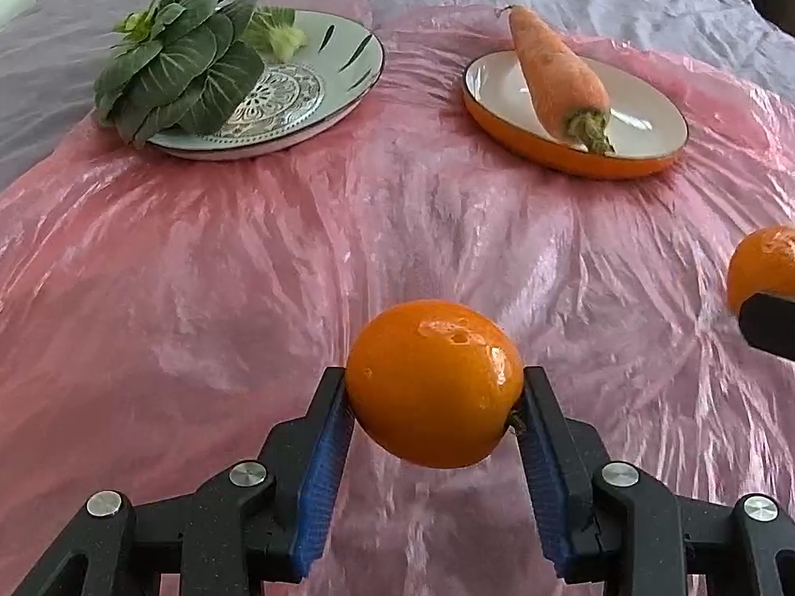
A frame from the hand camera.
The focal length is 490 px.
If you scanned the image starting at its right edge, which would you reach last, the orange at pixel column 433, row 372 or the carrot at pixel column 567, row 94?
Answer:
the orange
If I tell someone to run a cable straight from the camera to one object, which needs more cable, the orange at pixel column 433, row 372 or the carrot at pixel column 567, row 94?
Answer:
the carrot
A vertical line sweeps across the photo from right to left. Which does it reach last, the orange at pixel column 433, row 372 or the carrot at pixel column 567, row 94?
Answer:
the orange
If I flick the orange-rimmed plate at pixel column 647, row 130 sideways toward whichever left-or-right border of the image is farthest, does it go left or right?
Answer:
left
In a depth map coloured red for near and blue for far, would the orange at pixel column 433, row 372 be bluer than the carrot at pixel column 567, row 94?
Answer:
no
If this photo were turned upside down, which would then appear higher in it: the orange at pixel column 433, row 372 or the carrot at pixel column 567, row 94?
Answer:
the orange
